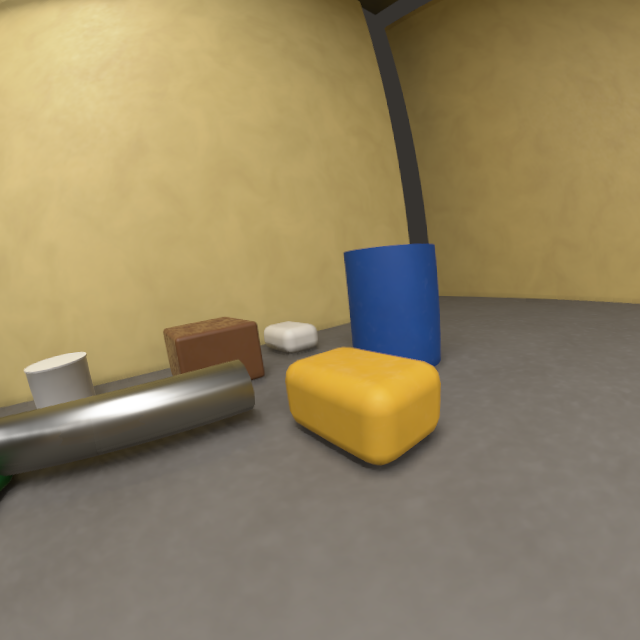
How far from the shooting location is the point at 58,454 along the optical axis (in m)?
0.55

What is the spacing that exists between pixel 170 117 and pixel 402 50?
12.719 feet

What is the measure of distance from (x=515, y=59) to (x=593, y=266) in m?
2.57

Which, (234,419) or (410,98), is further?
(410,98)

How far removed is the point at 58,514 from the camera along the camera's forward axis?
43.2 cm

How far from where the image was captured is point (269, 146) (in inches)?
80.27

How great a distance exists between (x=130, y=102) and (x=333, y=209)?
1.84m

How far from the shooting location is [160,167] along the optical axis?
158.5cm

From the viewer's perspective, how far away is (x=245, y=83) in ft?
6.04

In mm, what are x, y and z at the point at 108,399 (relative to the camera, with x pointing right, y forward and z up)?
(-596, 683, -224)

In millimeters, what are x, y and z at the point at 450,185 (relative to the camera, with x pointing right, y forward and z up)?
(1667, 3335, 1718)

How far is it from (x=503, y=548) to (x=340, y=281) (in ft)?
7.61

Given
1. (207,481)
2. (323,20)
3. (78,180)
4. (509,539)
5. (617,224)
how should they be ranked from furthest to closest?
(323,20) → (617,224) → (78,180) → (207,481) → (509,539)

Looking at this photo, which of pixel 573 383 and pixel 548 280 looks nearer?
pixel 573 383

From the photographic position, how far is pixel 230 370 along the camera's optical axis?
2.962 ft

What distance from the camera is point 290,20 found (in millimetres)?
1970

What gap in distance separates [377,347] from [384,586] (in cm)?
99.9

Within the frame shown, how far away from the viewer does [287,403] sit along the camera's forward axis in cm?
110.5

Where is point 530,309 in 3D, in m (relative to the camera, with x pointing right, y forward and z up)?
(1.884, 2.239, 0.094)

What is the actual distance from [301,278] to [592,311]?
2514mm

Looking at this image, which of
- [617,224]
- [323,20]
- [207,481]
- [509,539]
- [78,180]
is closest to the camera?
[509,539]

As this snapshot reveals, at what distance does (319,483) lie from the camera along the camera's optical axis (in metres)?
0.63

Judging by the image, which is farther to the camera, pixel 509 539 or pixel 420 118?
pixel 420 118
